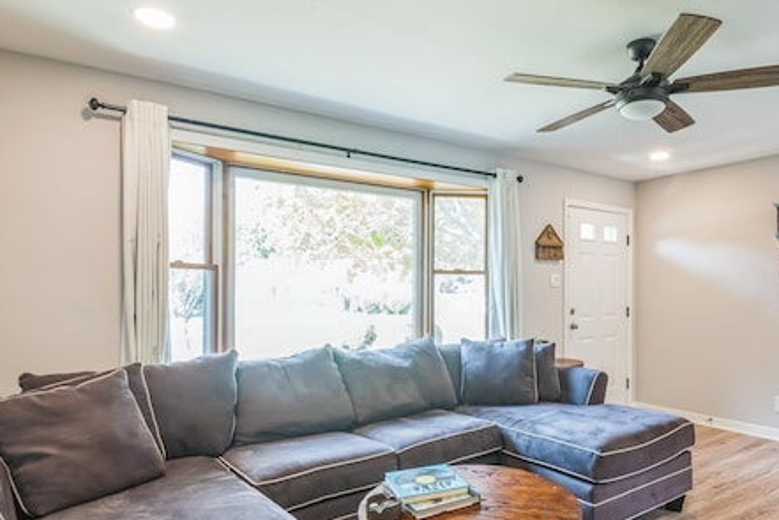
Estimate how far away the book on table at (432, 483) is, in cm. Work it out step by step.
Opposite edges: (385, 486), (464, 480)
Real size ≈ 30.6 cm
Apparent size = sqrt((464 - 385)^2 + (486 - 480)^2) = 79 px
Focal length ≈ 530 px
Depth = focal length * real size / apparent size = 530 * 30.6 / 79 = 205.3 cm
